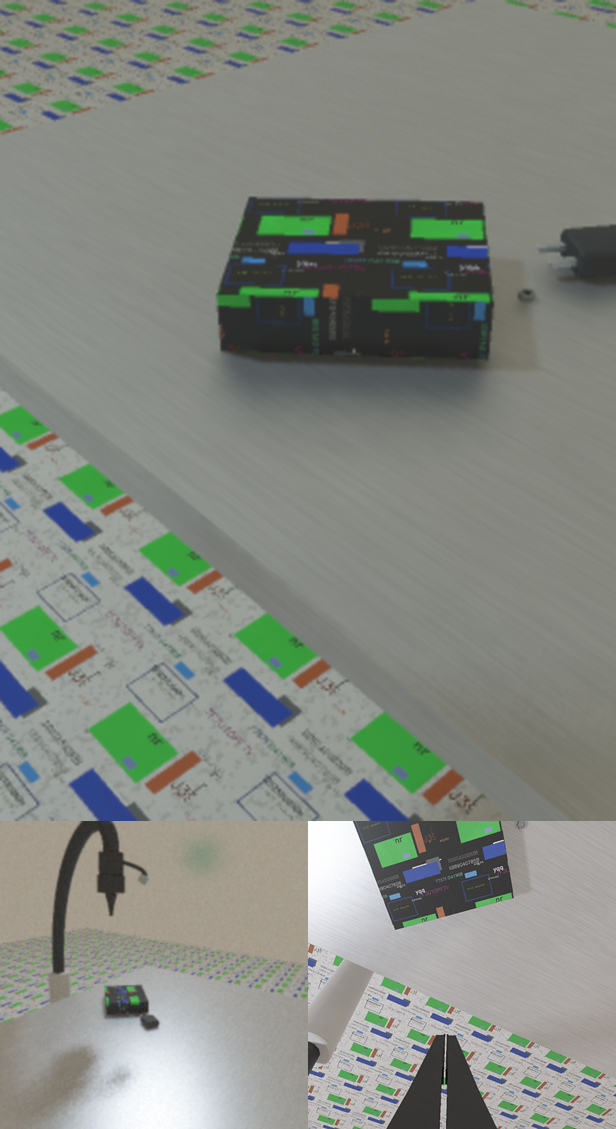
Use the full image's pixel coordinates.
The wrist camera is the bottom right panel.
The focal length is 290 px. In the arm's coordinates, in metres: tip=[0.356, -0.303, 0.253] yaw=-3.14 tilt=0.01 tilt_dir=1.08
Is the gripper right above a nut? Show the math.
Nut: pixel (523, 826)
Going straight down, the gripper lands at: (451, 897)
Error right in the image ≈ 0.084 m
Error up in the image ≈ 0.080 m
Image right, in the arm's axes = (cos(yaw), sin(yaw)) = (cos(-3.14), sin(-3.14)) = (-1.000, -0.002)
Image up, in the arm's axes = (-sin(yaw), cos(yaw)) = (0.002, -1.000)
Move = error right × image right + error up × image up = 0.084 × (-1.000, -0.002) + 0.080 × (0.002, -1.000) = (-0.084, -0.080) m
New position = tip + move = (0.356, -0.303) + (-0.084, -0.080) = (0.272, -0.383) m
Distance to move = √((-0.084)² + (-0.080)²) = 0.116 m
Lined up (within 0.02 m)? 0.116 ≥ 0.02, so no
